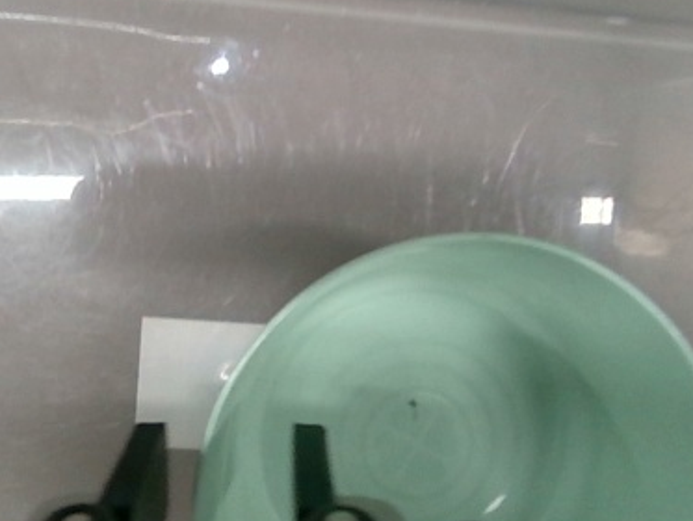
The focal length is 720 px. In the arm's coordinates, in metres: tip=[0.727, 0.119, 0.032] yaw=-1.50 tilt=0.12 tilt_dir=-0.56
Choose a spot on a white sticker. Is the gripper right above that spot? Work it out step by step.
White sticker: at (183, 365)
Where the gripper would land: (226, 475)
Error right in the picture ≈ -0.010 m
Error up in the picture ≈ 0.024 m
Picture right, in the arm's axes = (cos(yaw), sin(yaw)) = (cos(-1.50), sin(-1.50)) = (0.071, -0.997)
Picture up, in the arm's axes = (-sin(yaw), cos(yaw)) = (0.997, 0.071)
Move = error right × picture right + error up × picture up = -0.010 × (0.071, -0.997) + 0.024 × (0.997, 0.071) = (0.023, 0.012) m
Goal = tip + move = (0.727, 0.119) + (0.023, 0.012) = (0.750, 0.131) m
Distance to move = √(0.023² + 0.012²) = 0.026 m
Lined up (within 0.02 m)? 0.026 ≥ 0.02, so no
